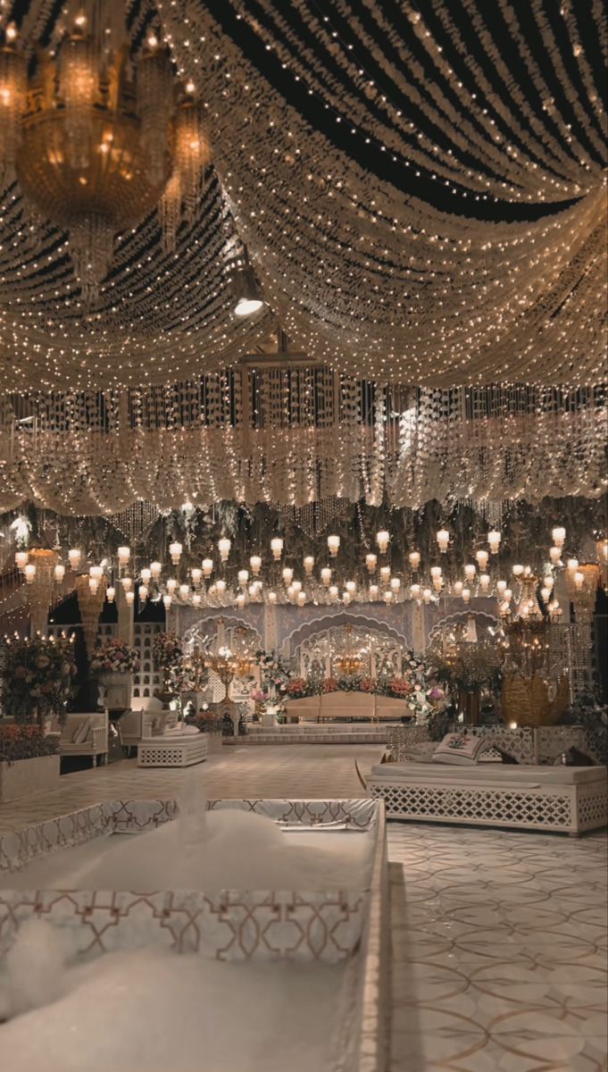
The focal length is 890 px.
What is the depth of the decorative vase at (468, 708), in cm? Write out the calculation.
Opposite edges: (471, 690), (471, 725)
Physical size ≈ 36.7 cm
Size in the image = 725 - 690 = 35 px
Depth = focal length × physical size / size in the image = 890 × 36.7 / 35 = 933.2 cm
